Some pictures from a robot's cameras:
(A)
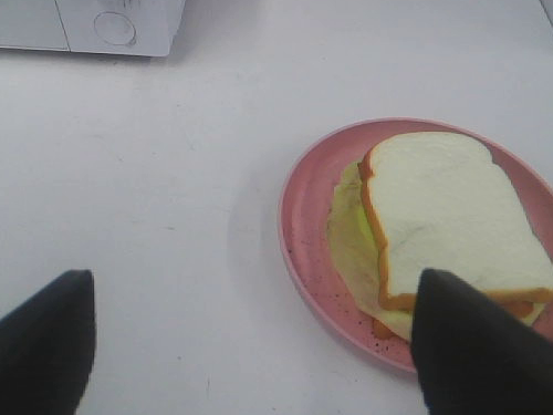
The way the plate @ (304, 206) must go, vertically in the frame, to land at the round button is up.
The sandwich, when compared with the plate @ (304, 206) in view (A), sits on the right.
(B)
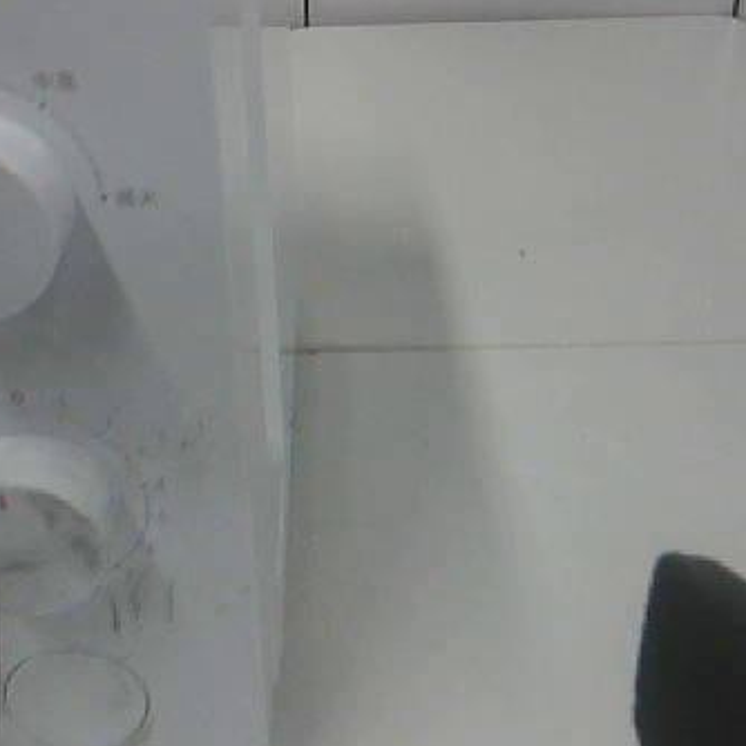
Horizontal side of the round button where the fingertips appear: right
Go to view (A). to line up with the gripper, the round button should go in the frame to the right.
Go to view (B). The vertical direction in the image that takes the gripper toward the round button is down.
